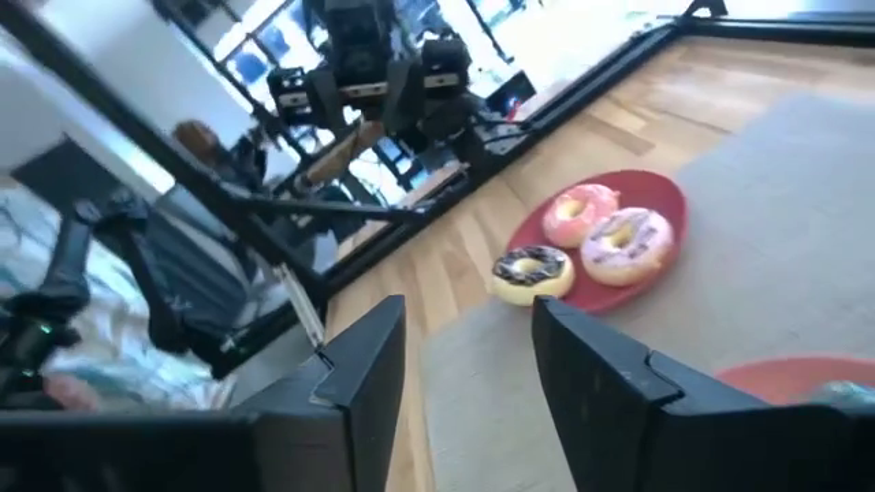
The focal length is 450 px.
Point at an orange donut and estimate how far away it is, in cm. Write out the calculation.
Position in the image: (588, 202)
Edges: (548, 239), (605, 186)
Apparent span = sqrt((605 - 548)**2 + (239 - 186)**2) = 78 px
Real span ~ 8.4 cm
Depth = focal length * real span / apparent span = 450 * 8.4 / 78 = 48.5 cm
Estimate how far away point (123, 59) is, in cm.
310.2
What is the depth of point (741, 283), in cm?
34.2
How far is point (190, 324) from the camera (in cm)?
77.7
